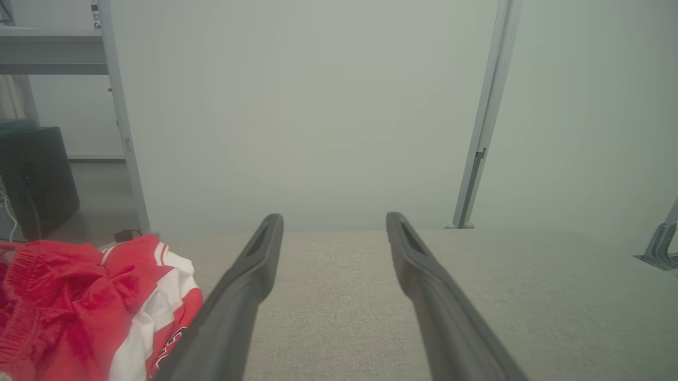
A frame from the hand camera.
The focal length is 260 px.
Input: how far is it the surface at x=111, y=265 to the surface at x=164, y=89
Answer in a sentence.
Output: The distance separating the surface at x=111, y=265 and the surface at x=164, y=89 is roughly 48.8 cm.
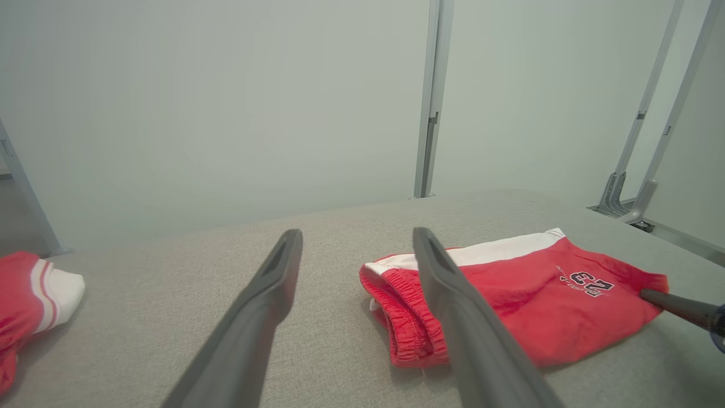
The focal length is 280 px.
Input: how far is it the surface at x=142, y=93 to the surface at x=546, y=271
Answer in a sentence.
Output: The distance separating the surface at x=142, y=93 and the surface at x=546, y=271 is roughly 75.8 cm.
